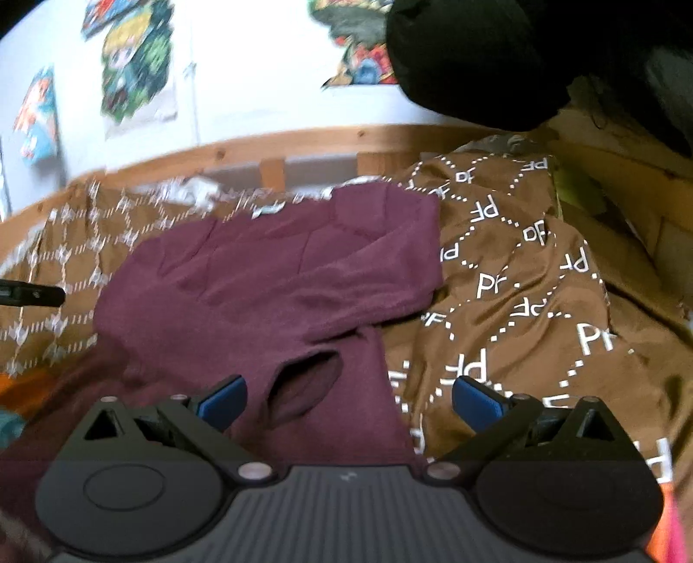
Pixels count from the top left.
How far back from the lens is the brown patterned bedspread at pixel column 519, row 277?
~234 millimeters
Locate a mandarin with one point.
I can't spot any mandarin.
